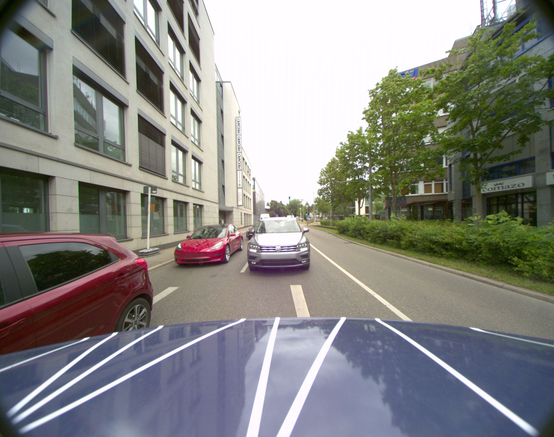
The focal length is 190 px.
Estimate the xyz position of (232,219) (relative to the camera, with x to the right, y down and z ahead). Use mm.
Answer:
(-6335, -113, 26863)

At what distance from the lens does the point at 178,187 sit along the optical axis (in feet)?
39.6

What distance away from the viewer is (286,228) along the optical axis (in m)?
7.27

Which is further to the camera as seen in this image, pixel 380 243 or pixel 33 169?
pixel 380 243

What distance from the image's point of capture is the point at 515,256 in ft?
14.9

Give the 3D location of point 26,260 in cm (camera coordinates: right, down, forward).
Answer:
(-214, 34, 165)

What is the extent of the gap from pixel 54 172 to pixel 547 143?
22377 millimetres

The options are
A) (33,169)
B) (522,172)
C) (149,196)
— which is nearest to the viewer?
(33,169)

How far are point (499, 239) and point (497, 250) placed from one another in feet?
0.99

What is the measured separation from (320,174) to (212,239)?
1434 inches

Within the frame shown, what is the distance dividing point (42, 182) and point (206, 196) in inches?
449

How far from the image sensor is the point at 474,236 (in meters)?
5.72

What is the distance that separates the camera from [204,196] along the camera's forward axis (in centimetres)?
1628

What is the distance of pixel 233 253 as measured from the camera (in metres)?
8.39

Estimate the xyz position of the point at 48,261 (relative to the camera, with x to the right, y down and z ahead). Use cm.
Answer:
(-212, 37, 179)

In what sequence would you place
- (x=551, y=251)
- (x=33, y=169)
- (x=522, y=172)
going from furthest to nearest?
(x=522, y=172) → (x=33, y=169) → (x=551, y=251)

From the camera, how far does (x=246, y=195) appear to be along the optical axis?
37.9 m

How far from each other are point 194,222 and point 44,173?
31.1 feet

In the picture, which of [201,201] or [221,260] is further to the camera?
[201,201]

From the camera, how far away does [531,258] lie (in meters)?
4.33

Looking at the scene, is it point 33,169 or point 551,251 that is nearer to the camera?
point 551,251

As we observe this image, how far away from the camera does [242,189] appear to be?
2950 cm

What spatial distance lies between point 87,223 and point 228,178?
21195 millimetres
